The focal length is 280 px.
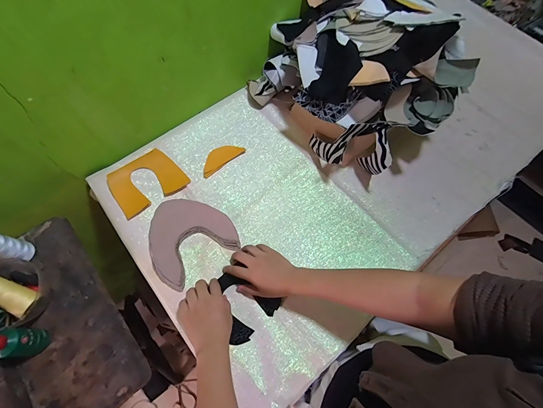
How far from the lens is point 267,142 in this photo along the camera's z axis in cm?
67.0

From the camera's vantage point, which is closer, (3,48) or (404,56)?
(3,48)

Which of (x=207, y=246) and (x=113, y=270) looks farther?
(x=113, y=270)

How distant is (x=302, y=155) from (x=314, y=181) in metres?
0.073

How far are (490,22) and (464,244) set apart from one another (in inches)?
34.41

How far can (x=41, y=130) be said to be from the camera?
489 millimetres

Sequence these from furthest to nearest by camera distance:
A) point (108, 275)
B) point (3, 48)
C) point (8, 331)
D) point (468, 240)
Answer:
point (468, 240), point (108, 275), point (8, 331), point (3, 48)

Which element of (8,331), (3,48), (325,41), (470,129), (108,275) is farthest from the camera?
(108,275)

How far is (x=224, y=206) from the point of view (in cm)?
59.9

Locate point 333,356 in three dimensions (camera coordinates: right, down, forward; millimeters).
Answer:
(111, 271, 495)

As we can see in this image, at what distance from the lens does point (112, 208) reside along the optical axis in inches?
22.83

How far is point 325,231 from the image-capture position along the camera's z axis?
0.584 m

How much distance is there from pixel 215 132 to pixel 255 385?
1.757ft

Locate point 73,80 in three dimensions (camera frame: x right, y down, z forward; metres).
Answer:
(-0.330, -0.206, 0.464)

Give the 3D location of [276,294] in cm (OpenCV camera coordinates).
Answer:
(1.0, 15.7, 48.4)

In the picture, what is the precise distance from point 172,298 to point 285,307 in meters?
0.213

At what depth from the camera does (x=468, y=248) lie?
1247 millimetres

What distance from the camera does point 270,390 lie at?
47.0 centimetres

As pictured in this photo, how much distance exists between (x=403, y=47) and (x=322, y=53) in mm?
144

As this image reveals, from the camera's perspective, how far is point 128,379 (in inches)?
18.75

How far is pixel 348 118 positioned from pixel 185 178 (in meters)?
0.370

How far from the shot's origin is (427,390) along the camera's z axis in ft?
0.748

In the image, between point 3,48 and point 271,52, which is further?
point 271,52
